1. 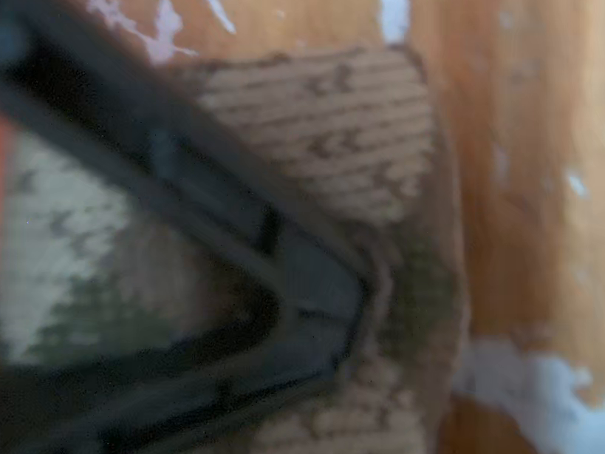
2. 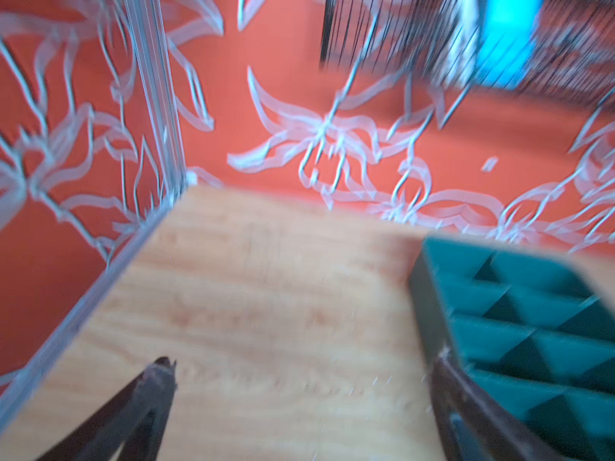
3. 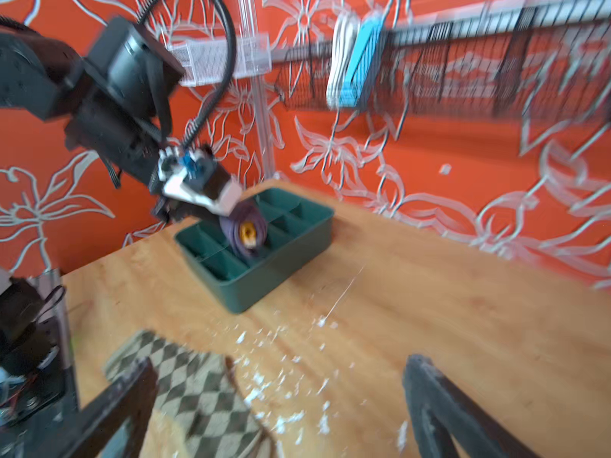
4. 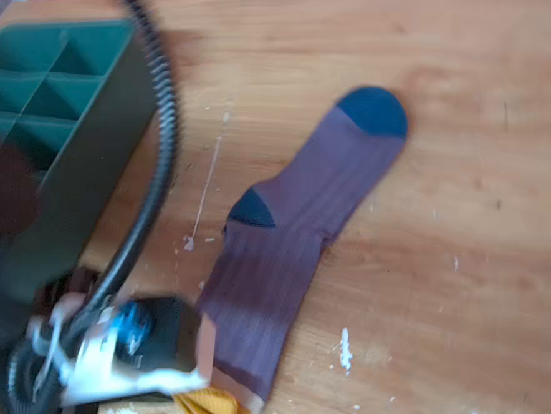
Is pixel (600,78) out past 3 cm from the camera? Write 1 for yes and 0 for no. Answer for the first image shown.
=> 1
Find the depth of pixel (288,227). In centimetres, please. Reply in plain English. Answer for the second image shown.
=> Depth: 49.5 cm.
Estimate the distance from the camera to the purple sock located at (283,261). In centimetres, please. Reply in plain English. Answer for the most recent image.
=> 35.3 cm or so.
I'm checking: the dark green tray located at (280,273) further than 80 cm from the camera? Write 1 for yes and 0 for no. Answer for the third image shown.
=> 0
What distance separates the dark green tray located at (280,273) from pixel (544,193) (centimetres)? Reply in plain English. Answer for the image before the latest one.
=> 50.0 cm or so.
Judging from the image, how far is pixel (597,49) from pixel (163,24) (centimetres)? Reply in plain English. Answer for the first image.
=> 8.6 cm
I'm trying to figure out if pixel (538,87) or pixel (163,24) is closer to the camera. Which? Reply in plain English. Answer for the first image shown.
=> Pixel (538,87), by the look of it.
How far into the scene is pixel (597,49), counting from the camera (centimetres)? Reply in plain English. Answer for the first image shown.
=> I'd estimate 6.6 cm.
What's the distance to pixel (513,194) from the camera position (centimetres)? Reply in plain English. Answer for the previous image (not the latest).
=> Roughly 53.5 cm from the viewpoint.
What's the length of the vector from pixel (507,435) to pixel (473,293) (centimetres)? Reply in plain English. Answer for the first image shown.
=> It comes to 2.2 cm.
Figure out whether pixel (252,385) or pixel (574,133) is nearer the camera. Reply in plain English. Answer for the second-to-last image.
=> The nearer one is pixel (252,385).
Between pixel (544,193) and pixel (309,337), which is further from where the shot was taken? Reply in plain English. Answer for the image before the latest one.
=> Pixel (544,193) is further away.
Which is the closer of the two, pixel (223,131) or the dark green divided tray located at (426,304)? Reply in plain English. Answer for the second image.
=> That's the dark green divided tray located at (426,304).
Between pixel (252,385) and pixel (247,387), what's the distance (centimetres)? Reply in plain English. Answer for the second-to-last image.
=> approx 0.8 cm
